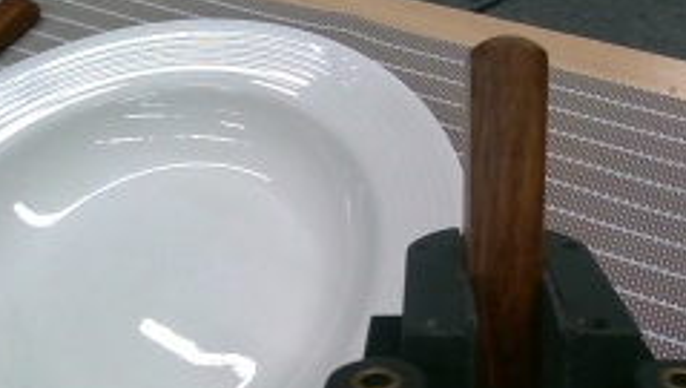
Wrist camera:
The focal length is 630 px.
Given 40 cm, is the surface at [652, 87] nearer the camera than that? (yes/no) yes
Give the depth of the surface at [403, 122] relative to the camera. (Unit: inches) 8.7 in
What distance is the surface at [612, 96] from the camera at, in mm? 261 mm
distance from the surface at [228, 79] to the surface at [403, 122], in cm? 7.6 cm
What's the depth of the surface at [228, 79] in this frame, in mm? 256 mm
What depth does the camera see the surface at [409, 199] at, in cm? 20.4 cm
